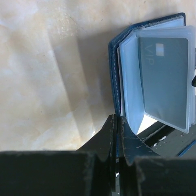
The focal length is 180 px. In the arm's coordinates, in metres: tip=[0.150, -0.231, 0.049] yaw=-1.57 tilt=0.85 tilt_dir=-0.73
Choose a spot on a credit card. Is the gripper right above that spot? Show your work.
Credit card: at (165, 77)
Where the gripper would land: (94, 108)
Gap right in the picture ≈ 0.051 m
Gap up in the picture ≈ 0.034 m
Picture right, in the arm's axes = (cos(yaw), sin(yaw)) = (cos(-1.57), sin(-1.57)) = (0.001, -1.000)
Picture up, in the arm's axes = (-sin(yaw), cos(yaw)) = (1.000, 0.001)
Move = gap right · picture right + gap up · picture up = 0.051 · (0.001, -1.000) + 0.034 · (1.000, 0.001) = (0.034, -0.051) m
Goal = tip + move = (0.150, -0.231) + (0.034, -0.051) = (0.184, -0.282) m
Length of the move = √(0.034² + (-0.051)²) = 0.061 m
Lined up (within 0.02 m)? 0.061 ≥ 0.02, so no
